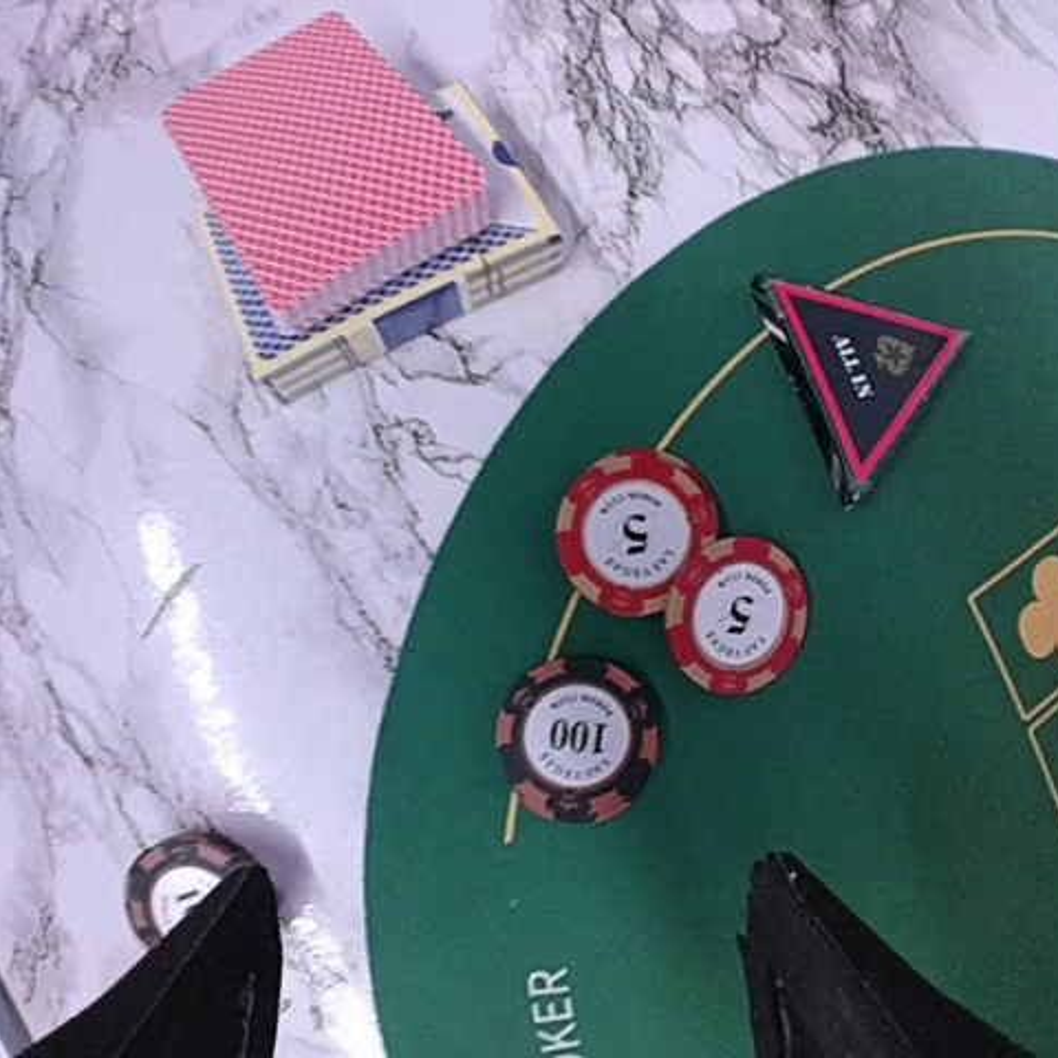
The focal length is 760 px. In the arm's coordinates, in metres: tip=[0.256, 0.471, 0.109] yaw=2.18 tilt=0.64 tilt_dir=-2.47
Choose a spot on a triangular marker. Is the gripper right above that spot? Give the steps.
Triangular marker: pixel (865, 364)
Going straight down, the gripper lands at: (528, 799)
Offset right in the image ≈ 0.094 m
Offset up in the image ≈ 0.112 m
Image right, in the arm's axes = (cos(yaw), sin(yaw)) = (cos(2.18), sin(2.18)) = (-0.572, 0.820)
Image up, in the arm's axes = (-sin(yaw), cos(yaw)) = (-0.820, -0.572)
Move = offset right * image right + offset up * image up = 0.094 * (-0.572, 0.820) + 0.112 * (-0.820, -0.572) = (-0.146, 0.013) m
New position = tip + move = (0.256, 0.471) + (-0.146, 0.013) = (0.110, 0.484) m
Distance to move = sqrt((-0.146)^2 + 0.013^2) = 0.147 m
Lined up (within 0.02 m)? 0.147 >= 0.02, so no
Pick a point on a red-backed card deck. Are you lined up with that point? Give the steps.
Red-backed card deck: pixel (336, 181)
Going straight down, the gripper lands at: (528, 799)
Offset right in the image ≈ -0.047 m
Offset up in the image ≈ 0.155 m
Image right, in the arm's axes = (cos(yaw), sin(yaw)) = (cos(2.18), sin(2.18)) = (-0.572, 0.820)
Image up, in the arm's axes = (-sin(yaw), cos(yaw)) = (-0.820, -0.572)
Move = offset right * image right + offset up * image up = -0.047 * (-0.572, 0.820) + 0.155 * (-0.820, -0.572) = (-0.100, -0.127) m
New position = tip + move = (0.256, 0.471) + (-0.100, -0.127) = (0.156, 0.344) m
Distance to move = sqrt((-0.100)^2 + (-0.127)^2) = 0.162 m
Lined up (within 0.02 m)? 0.162 >= 0.02, so no
